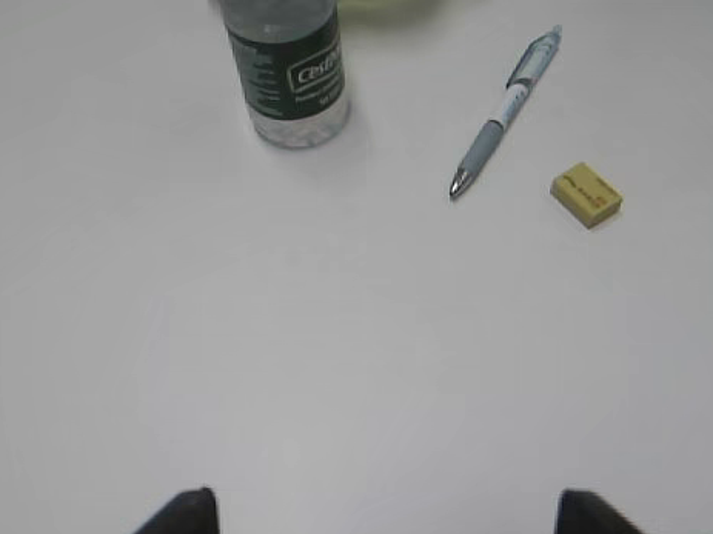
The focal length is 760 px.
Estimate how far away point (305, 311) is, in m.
0.387
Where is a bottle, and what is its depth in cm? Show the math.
Location: (282, 70)
Edge pixels: (239, 77), (344, 64)
Apparent size = √((344 - 239)² + (77 - 64)²) = 106 px
Real size ≈ 5.7 cm
Distance = focal length · real size / apparent size = 760 · 5.7 / 106 = 40.9 cm
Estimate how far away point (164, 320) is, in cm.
38.8
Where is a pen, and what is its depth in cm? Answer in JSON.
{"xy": [505, 111], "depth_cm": 43.4}
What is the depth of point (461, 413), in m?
0.356
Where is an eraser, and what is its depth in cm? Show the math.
Location: (585, 196)
Edge pixels: (563, 173), (609, 216)
Apparent size = √((609 - 563)² + (216 - 173)²) = 63 px
Real size ≈ 3.4 cm
Distance = focal length · real size / apparent size = 760 · 3.4 / 63 = 41.0 cm
